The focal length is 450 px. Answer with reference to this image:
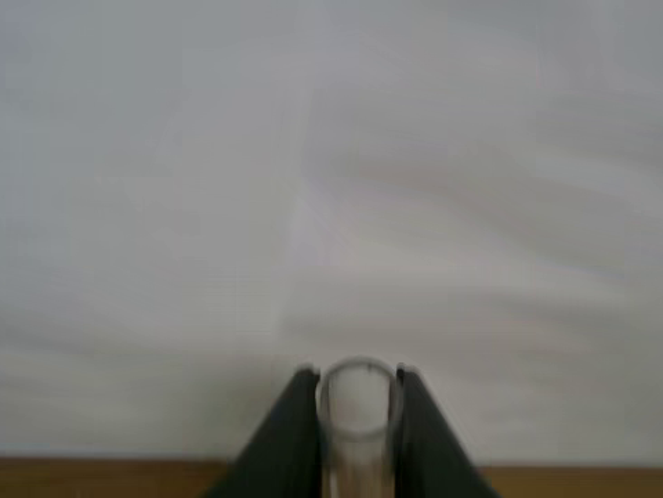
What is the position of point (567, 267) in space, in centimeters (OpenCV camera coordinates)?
(18.9, 1.5, 35.2)

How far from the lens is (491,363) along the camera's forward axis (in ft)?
1.327

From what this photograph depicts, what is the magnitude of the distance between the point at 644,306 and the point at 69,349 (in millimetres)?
482

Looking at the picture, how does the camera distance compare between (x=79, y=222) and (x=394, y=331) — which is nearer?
(x=79, y=222)

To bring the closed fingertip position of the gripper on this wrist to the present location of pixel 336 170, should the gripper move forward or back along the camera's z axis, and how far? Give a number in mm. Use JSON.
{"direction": "forward", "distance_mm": 203}

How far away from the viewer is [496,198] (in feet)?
1.040

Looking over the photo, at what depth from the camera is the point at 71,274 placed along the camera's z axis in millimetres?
333

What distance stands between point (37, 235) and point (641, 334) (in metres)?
0.495

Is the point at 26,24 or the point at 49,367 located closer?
the point at 26,24

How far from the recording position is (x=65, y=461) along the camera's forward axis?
0.414 m

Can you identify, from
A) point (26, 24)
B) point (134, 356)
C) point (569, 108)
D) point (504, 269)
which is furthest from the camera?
point (134, 356)

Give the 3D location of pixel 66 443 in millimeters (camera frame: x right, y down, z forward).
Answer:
(-243, 179, 426)

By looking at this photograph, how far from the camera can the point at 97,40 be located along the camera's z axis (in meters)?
0.255

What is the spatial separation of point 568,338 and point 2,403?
495mm

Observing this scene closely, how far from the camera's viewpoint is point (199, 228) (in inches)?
12.56

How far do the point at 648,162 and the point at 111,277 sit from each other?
15.49 inches

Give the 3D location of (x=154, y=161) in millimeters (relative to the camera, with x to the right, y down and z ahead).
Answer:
(-111, -55, 292)

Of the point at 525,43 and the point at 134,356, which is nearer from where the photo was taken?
the point at 525,43

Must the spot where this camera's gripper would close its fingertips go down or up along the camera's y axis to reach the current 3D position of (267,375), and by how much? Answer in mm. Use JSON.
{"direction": "down", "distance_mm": 79}

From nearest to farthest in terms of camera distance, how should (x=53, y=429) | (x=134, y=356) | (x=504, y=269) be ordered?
1. (x=504, y=269)
2. (x=134, y=356)
3. (x=53, y=429)

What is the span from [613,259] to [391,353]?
197 millimetres

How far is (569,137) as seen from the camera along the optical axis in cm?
29.6

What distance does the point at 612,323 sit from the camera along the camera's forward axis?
386 millimetres

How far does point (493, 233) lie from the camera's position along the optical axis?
1.090ft

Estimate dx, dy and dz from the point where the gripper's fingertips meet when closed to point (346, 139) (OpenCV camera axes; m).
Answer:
(0.004, -0.102, 0.192)

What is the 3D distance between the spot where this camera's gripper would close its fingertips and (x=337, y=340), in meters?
0.285

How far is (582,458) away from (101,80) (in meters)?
0.576
